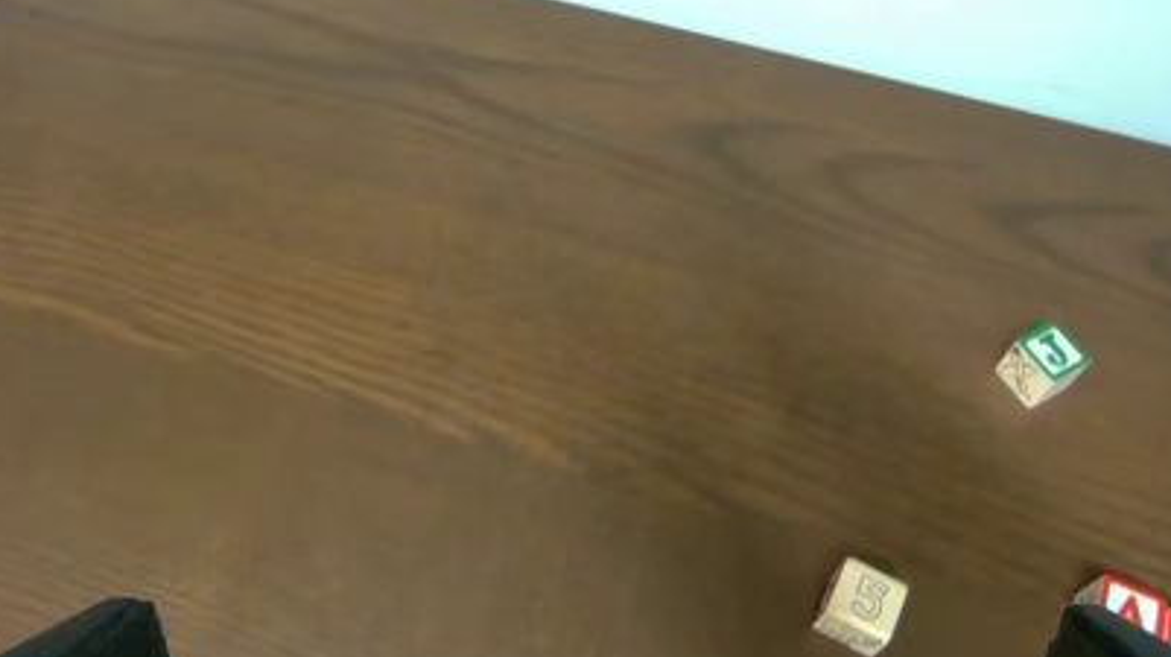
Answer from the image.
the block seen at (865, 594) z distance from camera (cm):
42.8
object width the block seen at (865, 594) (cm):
3.3
